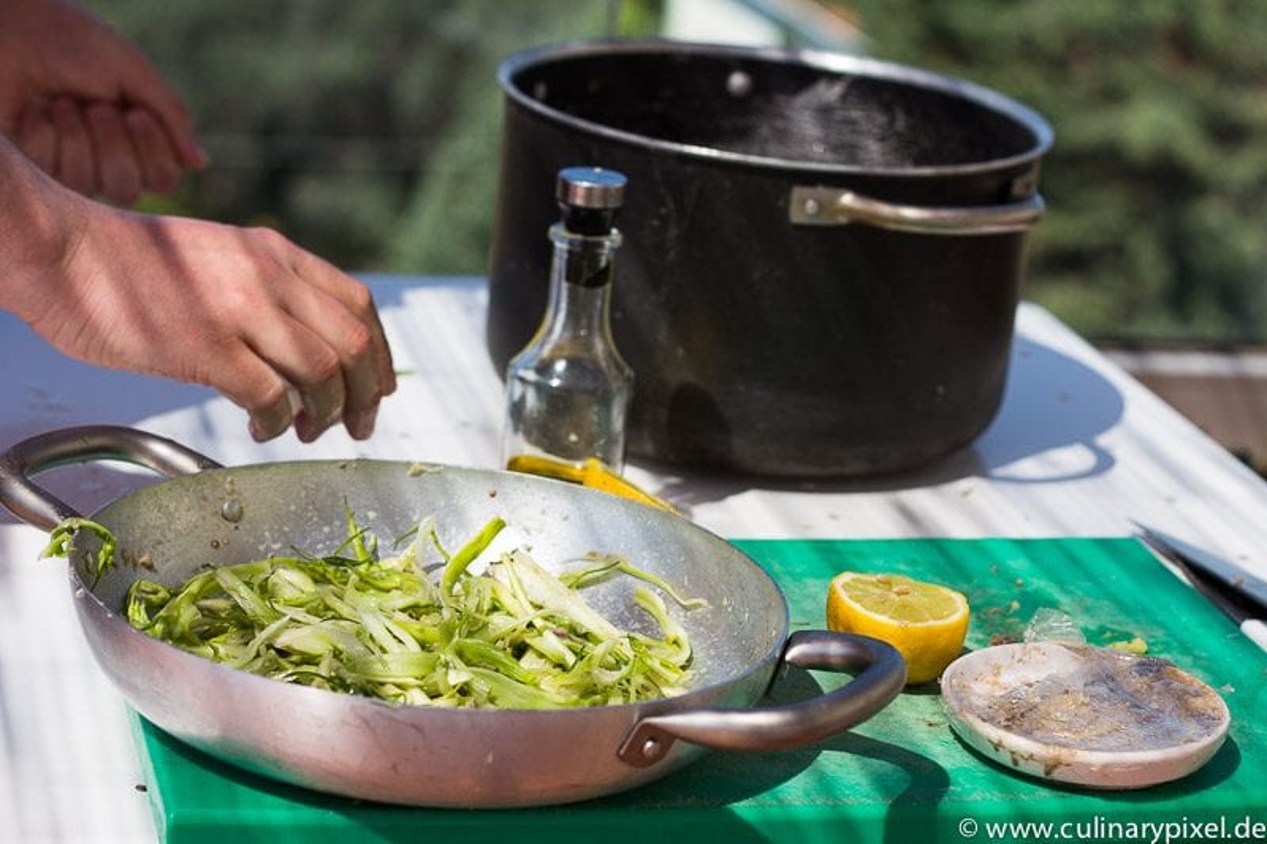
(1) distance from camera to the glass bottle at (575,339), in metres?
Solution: 1.479
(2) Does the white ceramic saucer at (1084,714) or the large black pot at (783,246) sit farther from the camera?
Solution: large black pot
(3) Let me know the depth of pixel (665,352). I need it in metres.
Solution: 1.499
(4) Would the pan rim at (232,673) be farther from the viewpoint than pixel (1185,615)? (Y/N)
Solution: N
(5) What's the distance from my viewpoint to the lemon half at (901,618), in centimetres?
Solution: 130.2
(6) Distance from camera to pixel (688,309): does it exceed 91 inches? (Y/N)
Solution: N
